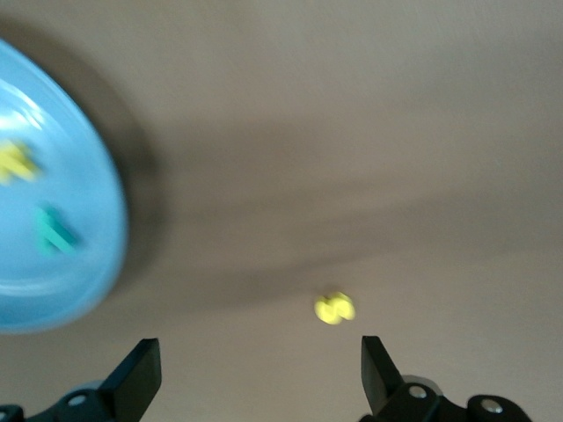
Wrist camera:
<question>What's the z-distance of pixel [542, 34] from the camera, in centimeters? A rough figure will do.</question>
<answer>19</answer>
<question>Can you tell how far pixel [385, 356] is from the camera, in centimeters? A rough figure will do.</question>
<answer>13</answer>
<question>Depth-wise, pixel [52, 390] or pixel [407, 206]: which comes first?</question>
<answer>pixel [407, 206]</answer>
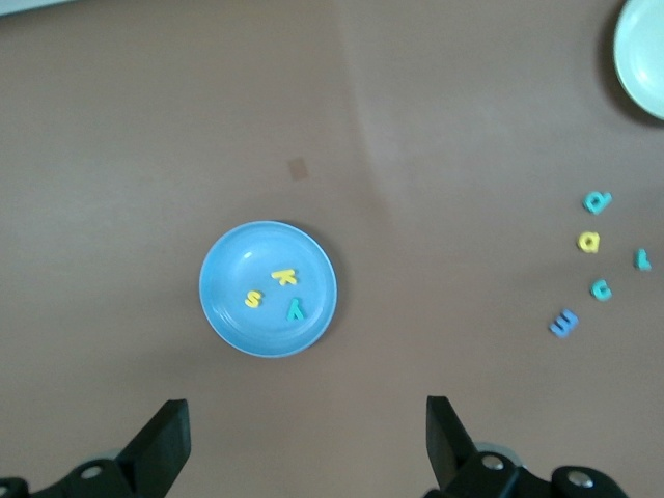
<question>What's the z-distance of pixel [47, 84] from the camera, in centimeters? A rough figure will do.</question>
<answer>58</answer>
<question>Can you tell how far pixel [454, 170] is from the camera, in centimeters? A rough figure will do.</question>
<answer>56</answer>
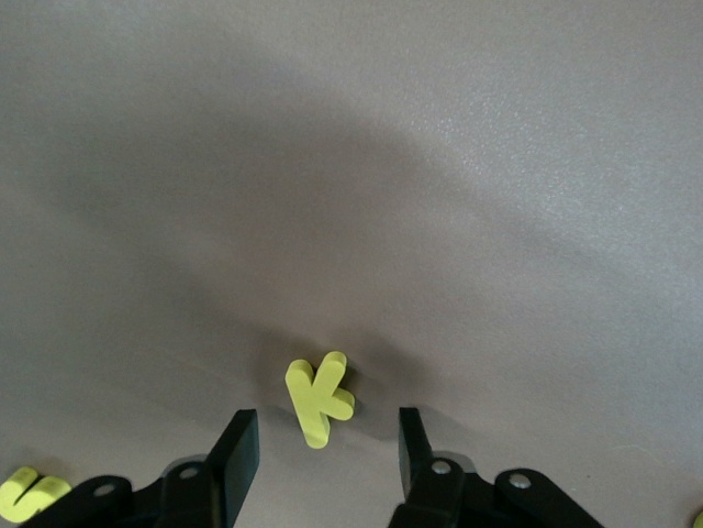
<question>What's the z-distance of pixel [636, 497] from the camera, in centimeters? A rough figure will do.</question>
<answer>17</answer>
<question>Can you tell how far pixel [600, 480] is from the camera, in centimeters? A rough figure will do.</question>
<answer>17</answer>
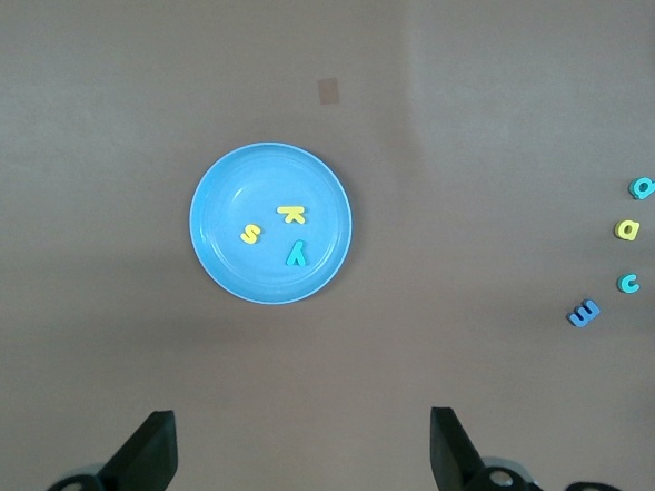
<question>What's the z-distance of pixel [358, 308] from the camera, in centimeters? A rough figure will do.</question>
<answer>57</answer>
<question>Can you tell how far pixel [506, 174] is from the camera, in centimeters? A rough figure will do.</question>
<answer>54</answer>
